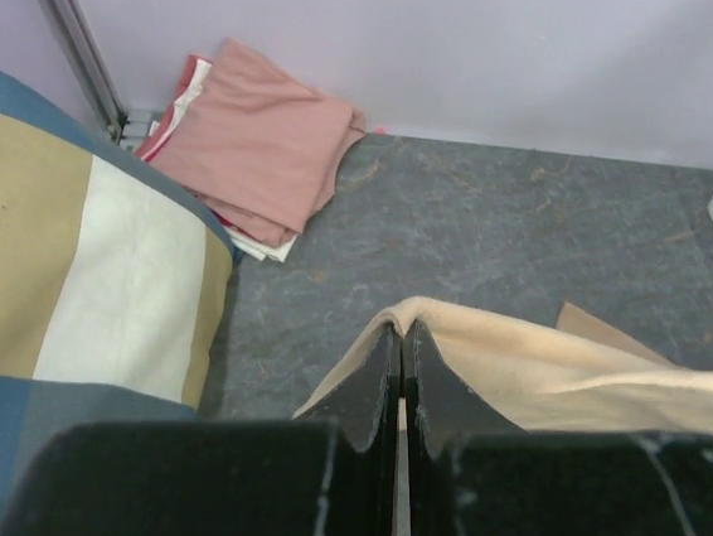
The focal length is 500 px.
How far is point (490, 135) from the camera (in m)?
0.831
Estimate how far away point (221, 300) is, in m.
0.566
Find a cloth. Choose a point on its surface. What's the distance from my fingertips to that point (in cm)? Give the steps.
Where the fingertips would meet: pixel (404, 332), depth ≈ 14.9 cm
Cloth: pixel (258, 145), depth ≈ 66.2 cm
Ahead = object depth − fingertip depth = 66.2 − 14.9 = 51.3 cm
Right of the fingertips ≈ -20.1 cm
Down from the fingertips ≈ -18.6 cm
Straight-line distance = √(ahead² + right² + down²) = √(51.3² + (-20.1)² + (-18.6)²) = 58.2 cm
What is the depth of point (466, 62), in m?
0.707
